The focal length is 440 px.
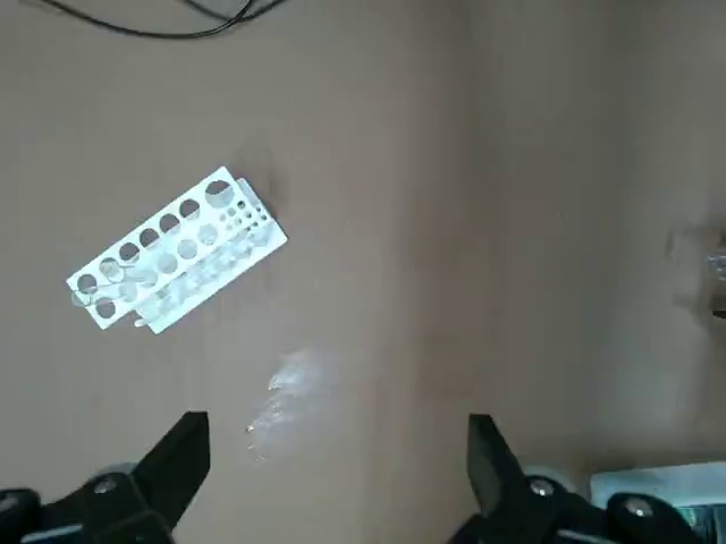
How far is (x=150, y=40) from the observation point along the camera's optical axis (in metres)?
0.558

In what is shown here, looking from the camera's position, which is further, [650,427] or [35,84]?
[650,427]

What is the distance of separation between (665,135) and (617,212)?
0.384 ft

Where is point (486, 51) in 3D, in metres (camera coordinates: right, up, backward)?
(0.156, 0.293, -0.564)

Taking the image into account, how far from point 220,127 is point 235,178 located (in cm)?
6.8

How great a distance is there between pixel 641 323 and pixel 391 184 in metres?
0.392

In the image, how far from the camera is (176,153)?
1.873ft

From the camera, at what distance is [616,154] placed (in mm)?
577

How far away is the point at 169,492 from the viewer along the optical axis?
0.370 feet

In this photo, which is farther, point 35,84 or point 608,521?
point 35,84

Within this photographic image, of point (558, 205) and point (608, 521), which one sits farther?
point (558, 205)

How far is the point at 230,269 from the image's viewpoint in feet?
1.907

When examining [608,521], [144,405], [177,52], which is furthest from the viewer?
[144,405]

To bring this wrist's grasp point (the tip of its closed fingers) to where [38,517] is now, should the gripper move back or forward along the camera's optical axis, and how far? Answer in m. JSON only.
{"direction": "back", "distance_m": 0.062}

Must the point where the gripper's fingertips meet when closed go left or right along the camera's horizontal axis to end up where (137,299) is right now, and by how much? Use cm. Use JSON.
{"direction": "left", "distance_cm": 24.9}

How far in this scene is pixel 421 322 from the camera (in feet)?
1.956

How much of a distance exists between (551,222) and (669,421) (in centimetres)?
33.0

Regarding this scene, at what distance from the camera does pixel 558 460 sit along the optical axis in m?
0.617

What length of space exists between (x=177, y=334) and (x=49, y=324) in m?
0.174

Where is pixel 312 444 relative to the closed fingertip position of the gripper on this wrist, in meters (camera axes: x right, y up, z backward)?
(-0.065, -0.181, -0.454)

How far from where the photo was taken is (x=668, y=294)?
0.596m

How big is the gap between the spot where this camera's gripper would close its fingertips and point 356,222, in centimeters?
44.4

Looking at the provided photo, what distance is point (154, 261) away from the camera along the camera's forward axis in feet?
1.605

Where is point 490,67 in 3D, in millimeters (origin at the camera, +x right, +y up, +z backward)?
(163, 273, -566)

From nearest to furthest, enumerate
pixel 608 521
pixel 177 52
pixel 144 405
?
pixel 608 521, pixel 177 52, pixel 144 405

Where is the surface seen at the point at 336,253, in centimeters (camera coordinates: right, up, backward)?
(-3.8, 3.3, -58.6)

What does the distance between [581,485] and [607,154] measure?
461 millimetres
